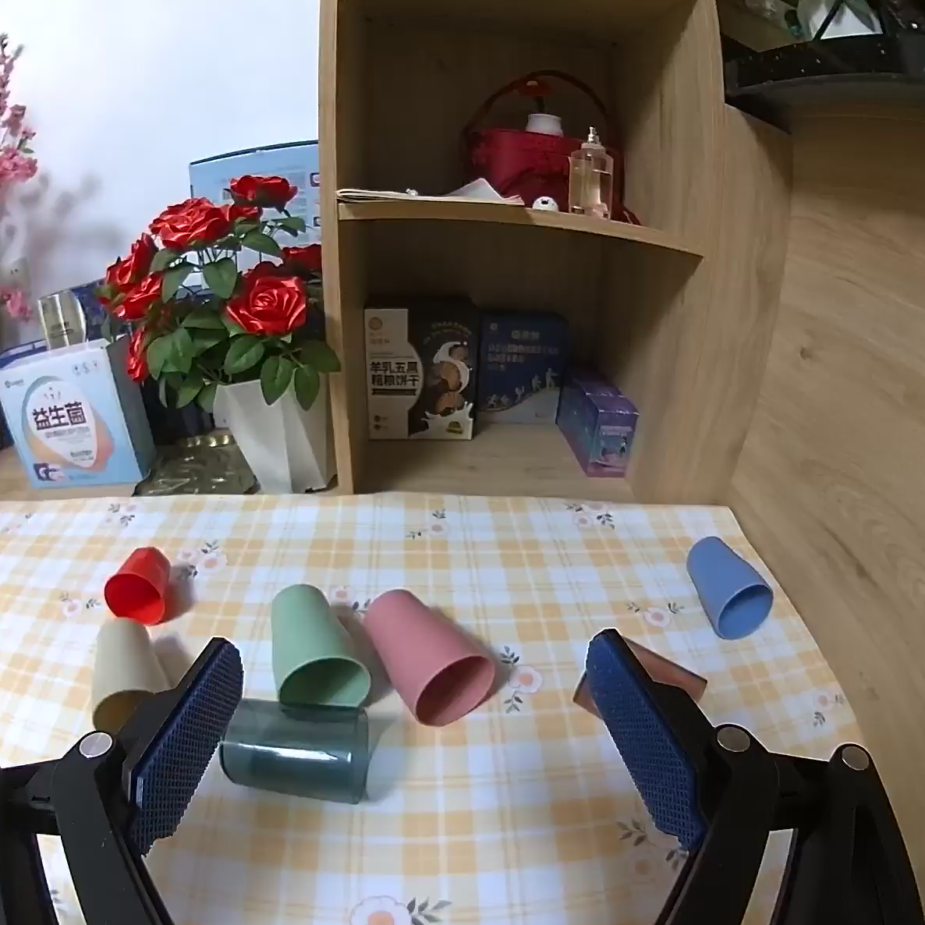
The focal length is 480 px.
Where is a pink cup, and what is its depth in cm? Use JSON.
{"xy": [430, 655], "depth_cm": 33.3}
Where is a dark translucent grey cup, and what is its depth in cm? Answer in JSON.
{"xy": [297, 750], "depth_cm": 27.6}
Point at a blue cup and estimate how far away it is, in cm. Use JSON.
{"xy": [726, 586], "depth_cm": 40.0}
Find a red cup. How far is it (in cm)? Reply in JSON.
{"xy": [137, 585], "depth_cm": 43.8}
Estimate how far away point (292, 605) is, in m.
0.387
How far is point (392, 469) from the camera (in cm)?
72.2
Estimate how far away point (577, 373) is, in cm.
76.9
